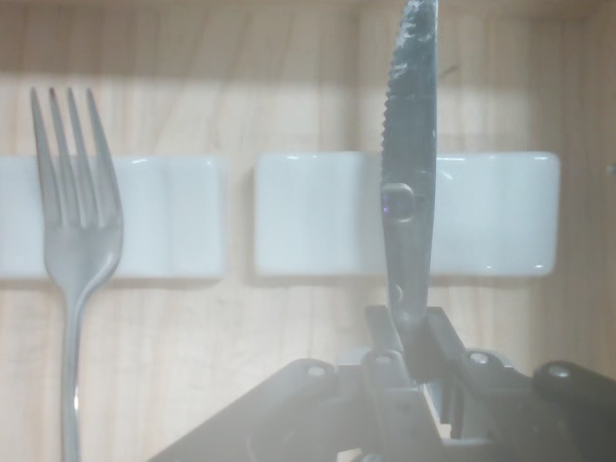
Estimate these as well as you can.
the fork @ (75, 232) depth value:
21.3 cm
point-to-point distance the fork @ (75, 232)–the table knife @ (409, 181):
11.6 cm
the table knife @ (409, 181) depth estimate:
17.8 cm
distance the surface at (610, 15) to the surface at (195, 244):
16.9 cm
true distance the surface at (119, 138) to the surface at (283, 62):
6.7 cm
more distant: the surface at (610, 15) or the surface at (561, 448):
the surface at (610, 15)
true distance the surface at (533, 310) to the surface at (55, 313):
17.6 cm
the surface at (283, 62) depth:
23.2 cm
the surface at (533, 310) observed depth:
23.4 cm
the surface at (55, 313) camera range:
22.5 cm
